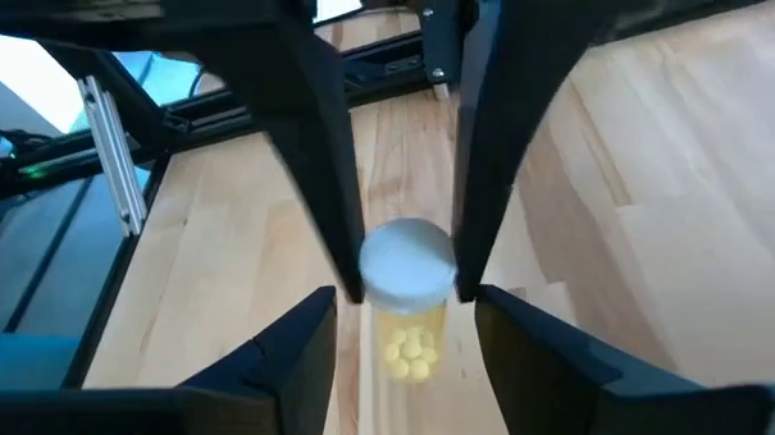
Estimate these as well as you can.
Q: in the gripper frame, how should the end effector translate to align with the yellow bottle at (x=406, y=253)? Left 0.3 cm, up 1.7 cm
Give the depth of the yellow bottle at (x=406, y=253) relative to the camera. 9.5 cm
